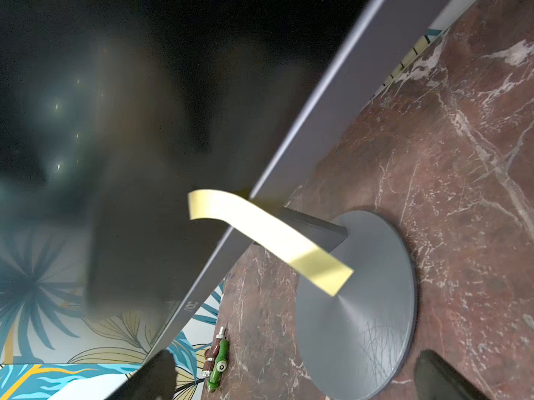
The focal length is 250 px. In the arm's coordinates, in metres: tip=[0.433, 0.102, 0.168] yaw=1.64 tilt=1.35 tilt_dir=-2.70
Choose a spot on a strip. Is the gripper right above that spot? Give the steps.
Strip: pixel (212, 203)
Where the gripper would land: (504, 394)
Error right in the picture ≈ 0.001 m
Error up in the picture ≈ 0.054 m
Picture right, in the arm's axes = (cos(yaw), sin(yaw)) = (cos(1.64), sin(1.64)) = (-0.069, 0.998)
Picture up, in the arm's axes = (-sin(yaw), cos(yaw)) = (-0.998, -0.069)
Move = error right · picture right + error up · picture up = 0.001 · (-0.069, 0.998) + 0.054 · (-0.998, -0.069) = (-0.054, -0.003) m
Goal = tip + move = (0.433, 0.102) + (-0.054, -0.003) = (0.379, 0.099) m
Distance to move = √((-0.054)² + (-0.003)²) = 0.054 m
Lined up (within 0.02 m)? 0.054 ≥ 0.02, so no
